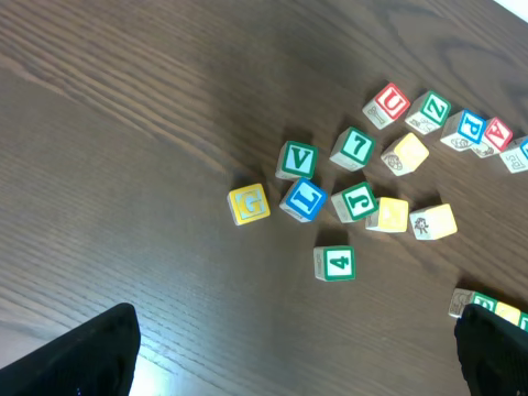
- What is the remaining forward travel for the fingers to reach the yellow cube seen at [386, 220], in metres?
- roughly 0.229 m
- How much farther forward along the tool axis is the block seen at [406, 154] than the fingertips, in metres?
- roughly 0.270 m
- How far does the blue-lettered cube seen at [306, 197] sit from the gripper fingertips, in metres?
- roughly 0.234 m
- Estimate how far the block seen at [406, 154] sits to the left or right of the gripper tips. Give it in metres.
- right: 0.111 m
- sideways move needed to align with the yellow cube seen at [386, 220], in metres?
- right: 0.088 m
